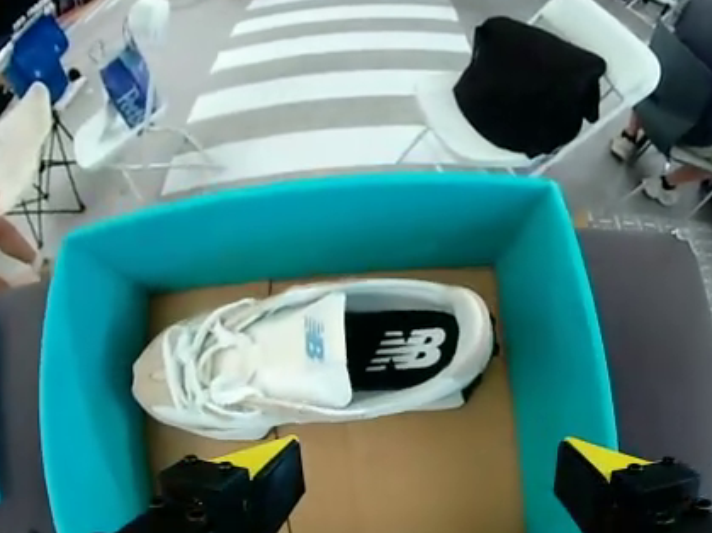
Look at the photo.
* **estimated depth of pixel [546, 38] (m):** 0.685
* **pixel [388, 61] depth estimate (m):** 1.647
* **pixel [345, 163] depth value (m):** 1.359
